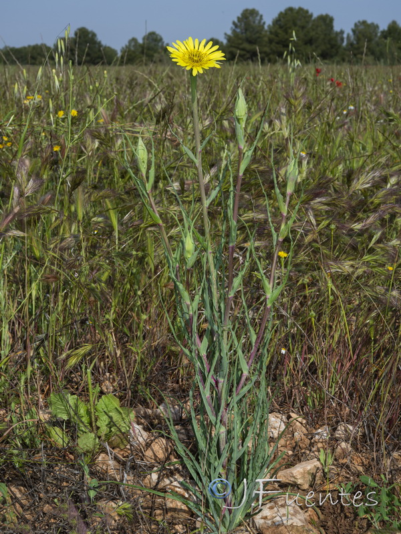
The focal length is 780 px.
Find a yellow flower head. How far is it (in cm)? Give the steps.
Location: (196, 55)
Opposite edges: (168, 51), (224, 59)
Apparent size = √((224 - 168)² + (59 - 51)²) = 57 px
True size ≈ 4.9 cm
Distance from the camera = focal length × true size / apparent size = 780 × 4.9 / 57 = 67.1 cm
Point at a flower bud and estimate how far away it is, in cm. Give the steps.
Location: (142, 156)
Opposite edges: (140, 135), (144, 175)
Apparent size = √((144 - 140)² + (175 - 135)²) = 40 px
True size ≈ 3.5 cm
Distance from the camera = focal length × true size / apparent size = 780 × 3.5 / 40 = 68.2 cm
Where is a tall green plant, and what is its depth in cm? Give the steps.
Location: (220, 318)
Opposite edges: (204, 41), (234, 525)
Apparent size = √((234 - 204)² + (525 - 41)²) = 485 px
True size ≈ 47.4 cm
Distance from the camera = focal length × true size / apparent size = 780 × 47.4 / 485 = 76.2 cm
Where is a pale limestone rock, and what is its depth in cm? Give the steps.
Location: (280, 514)
Opposite edges: (252, 518), (303, 511)
Apparent size = √((303 - 252)² + (518 - 511)²) = 51 px
True size ≈ 5.2 cm
Distance from the camera = focal length × true size / apparent size = 780 × 5.2 / 51 = 79.5 cm
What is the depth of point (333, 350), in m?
0.947
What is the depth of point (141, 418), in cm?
93.1
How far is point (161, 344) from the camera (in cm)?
96.1
